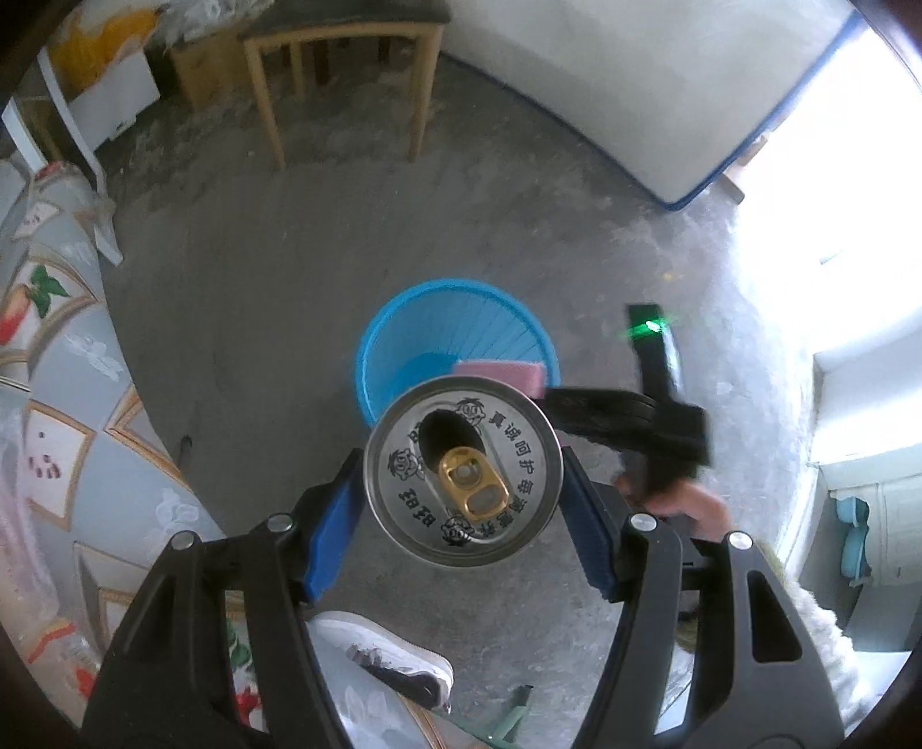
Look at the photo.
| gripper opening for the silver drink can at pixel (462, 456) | 5.5 cm |
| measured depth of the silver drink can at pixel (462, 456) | 9.1 cm |
